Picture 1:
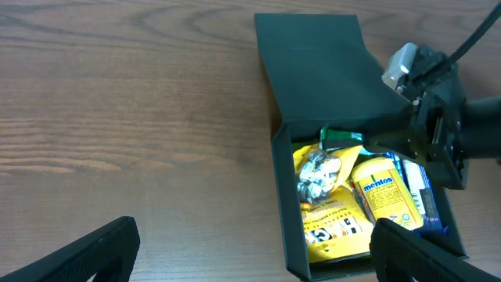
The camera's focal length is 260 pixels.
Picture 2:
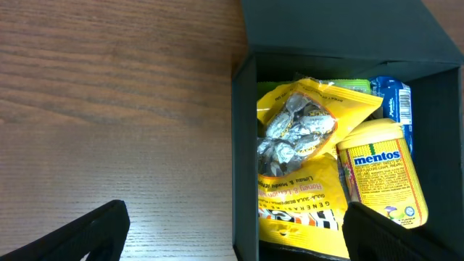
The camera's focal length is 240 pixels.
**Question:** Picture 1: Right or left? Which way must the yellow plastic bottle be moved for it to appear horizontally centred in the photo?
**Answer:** left

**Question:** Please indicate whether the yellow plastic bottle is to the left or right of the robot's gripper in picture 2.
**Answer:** right

